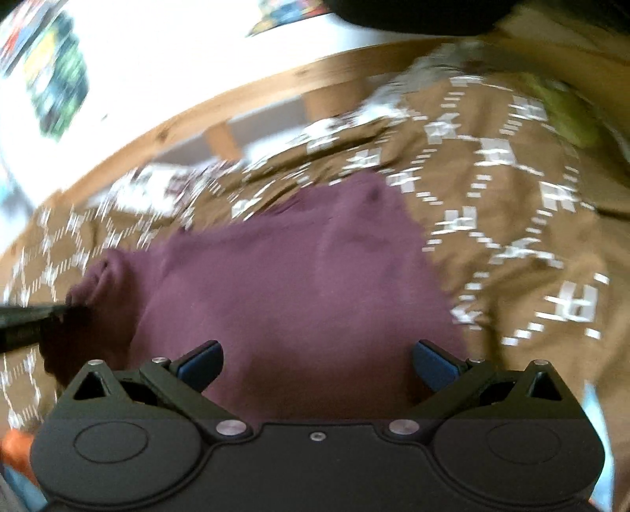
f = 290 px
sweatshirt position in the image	(295, 284)
